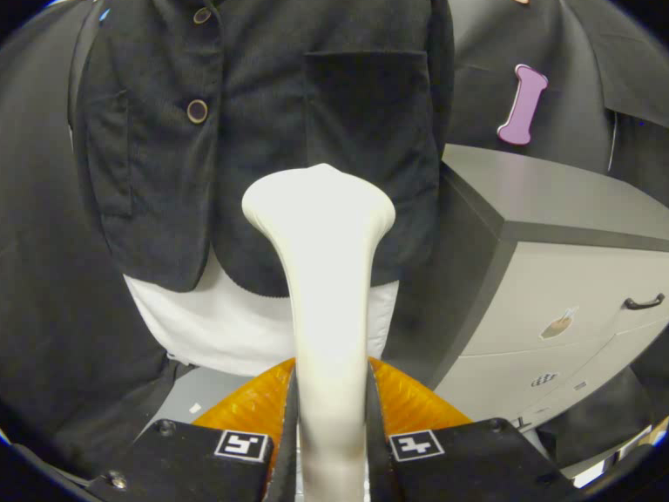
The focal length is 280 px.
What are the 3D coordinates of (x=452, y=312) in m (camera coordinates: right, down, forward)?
(0.106, 0.063, 0.231)

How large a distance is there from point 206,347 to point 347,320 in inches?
12.24

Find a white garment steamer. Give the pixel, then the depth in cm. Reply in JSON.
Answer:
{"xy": [328, 297], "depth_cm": 12.4}

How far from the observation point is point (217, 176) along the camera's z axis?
0.220 meters

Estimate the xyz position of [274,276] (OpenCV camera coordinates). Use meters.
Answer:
(-0.056, 0.028, 0.258)

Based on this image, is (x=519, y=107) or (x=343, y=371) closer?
(x=343, y=371)

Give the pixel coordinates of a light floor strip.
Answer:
[189, 402]

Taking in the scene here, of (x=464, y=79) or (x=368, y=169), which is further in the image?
(x=464, y=79)

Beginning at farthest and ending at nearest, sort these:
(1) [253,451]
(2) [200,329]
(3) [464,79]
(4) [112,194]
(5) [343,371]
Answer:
(3) [464,79] → (2) [200,329] → (4) [112,194] → (5) [343,371] → (1) [253,451]

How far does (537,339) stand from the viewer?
0.709 ft

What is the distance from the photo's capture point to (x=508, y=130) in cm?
62.1

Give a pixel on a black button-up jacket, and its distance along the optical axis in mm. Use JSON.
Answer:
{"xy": [259, 105], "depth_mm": 190}

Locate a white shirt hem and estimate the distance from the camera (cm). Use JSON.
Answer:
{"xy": [224, 323], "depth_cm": 31.1}

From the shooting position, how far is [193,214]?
9.03 inches

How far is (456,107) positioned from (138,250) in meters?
0.760

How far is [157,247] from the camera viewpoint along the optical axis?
0.254 metres

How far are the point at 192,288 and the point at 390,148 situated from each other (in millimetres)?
248

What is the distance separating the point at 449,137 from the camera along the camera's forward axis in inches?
25.21

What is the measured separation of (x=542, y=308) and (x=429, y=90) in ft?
0.789

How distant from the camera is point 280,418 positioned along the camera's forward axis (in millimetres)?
82

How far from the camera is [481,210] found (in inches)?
7.36

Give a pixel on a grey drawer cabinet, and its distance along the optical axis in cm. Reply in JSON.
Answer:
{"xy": [555, 280], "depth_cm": 17.3}
